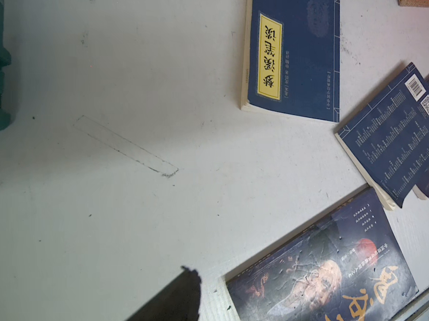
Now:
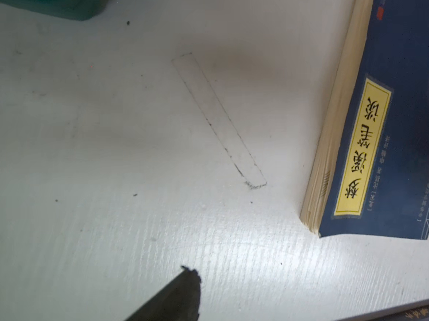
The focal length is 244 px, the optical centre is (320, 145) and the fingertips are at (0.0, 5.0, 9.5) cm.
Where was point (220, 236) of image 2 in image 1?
[162, 216]
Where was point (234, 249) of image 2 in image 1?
[177, 220]
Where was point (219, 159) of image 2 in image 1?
[135, 169]
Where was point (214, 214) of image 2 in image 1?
[150, 204]
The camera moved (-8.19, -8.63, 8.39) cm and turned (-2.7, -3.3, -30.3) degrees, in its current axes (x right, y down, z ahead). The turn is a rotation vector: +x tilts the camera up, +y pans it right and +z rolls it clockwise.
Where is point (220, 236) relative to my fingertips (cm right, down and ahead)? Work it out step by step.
Match in image 1: (162, 216)
Lens distortion: small
With the camera's turn undone = (162, 216) rotated by (2.7, 3.3, 30.3) degrees = (171, 120)
Parallax in y = 120 - 236 = -116 px
Pixels from centre = 120 - 145 = -25 px
Depth = (focal length * move down - pixels from centre * move ahead) / parallax = (244 * (-8.63) - (-25) * 8.39) / (-116) = (-2105.72 - (-209.75)) / (-116) = -1895.97 / (-116) = 16.3 cm
Right of the camera: about -6.8 cm
Down from the camera: about 5.8 cm
From the fingertips = (right, down, depth) - fingertips = (-6.8, 5.8, 16.3) - (0.0, 5.0, 9.5) = (-6.8, 0.8, 6.8) cm
If I closed now, would that point be between the fingertips? no
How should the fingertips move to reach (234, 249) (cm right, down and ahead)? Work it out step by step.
Match in image 1: (177, 220)
Lens distortion: small
With the camera's turn undone = (177, 220) rotated by (2.7, 3.3, 30.3) degrees = (181, 131)
Parallax in y = 131 - 249 = -118 px
Pixels from centre = 131 - 145 = -14 px
Depth = (focal length * move down - pixels from centre * move ahead) / parallax = (244 * (-8.63) - (-14) * 8.39) / (-118) = (-2105.72 - (-117.46)) / (-118) = -1988.26 / (-118) = 16.8 cm
Right of the camera: about -6.0 cm
Down from the camera: about 6.7 cm
From the fingertips = (right, down, depth) - fingertips = (-6.0, 6.7, 16.8) - (0.0, 5.0, 9.5) = (-6.0, 1.7, 7.3) cm
If I closed now, would that point be between the fingertips? no
